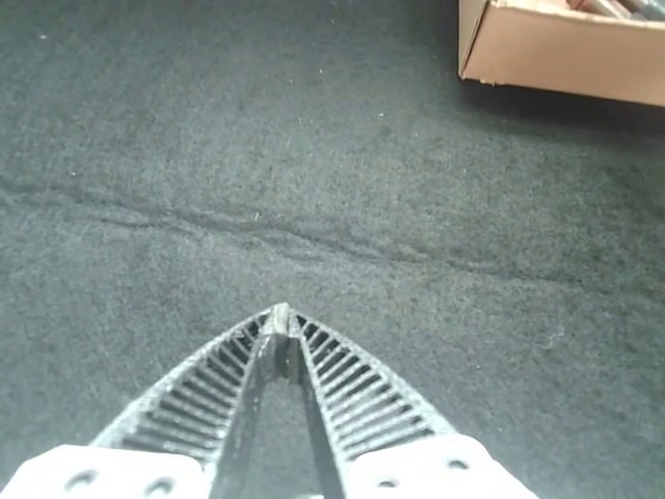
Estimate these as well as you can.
the surface at (631,197) range from camera (cm) ... 19.4
est. distance the surface at (41,298) to the surface at (67,47) (cm) ... 11.9
Euclidean distance the surface at (631,197) to the surface at (206,416) (cm) ... 18.8
Distance (the surface at (223,423), the surface at (69,341)) (cm) ... 9.1
the surface at (333,363) camera range (cm) ... 10.7
the surface at (69,341) depth estimate (cm) ... 15.2
